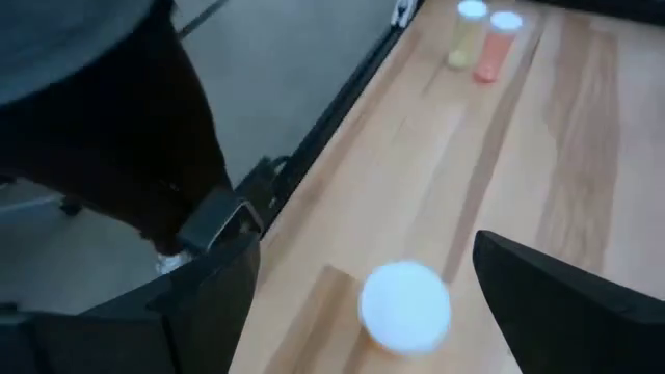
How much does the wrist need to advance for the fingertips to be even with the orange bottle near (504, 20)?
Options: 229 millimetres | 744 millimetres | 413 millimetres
229 millimetres
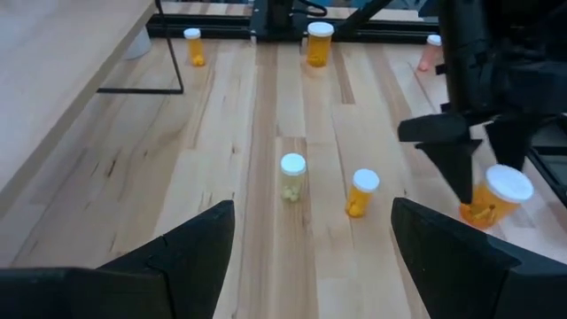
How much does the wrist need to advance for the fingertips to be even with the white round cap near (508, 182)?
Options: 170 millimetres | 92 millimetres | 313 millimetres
170 millimetres
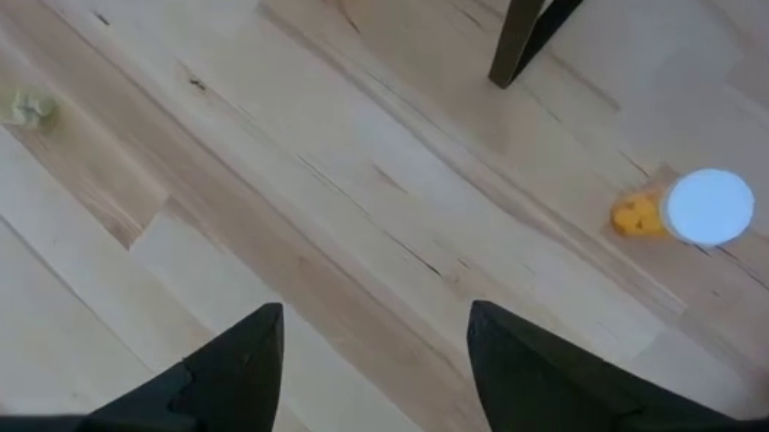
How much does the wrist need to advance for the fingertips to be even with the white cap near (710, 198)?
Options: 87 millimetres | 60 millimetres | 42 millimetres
60 millimetres
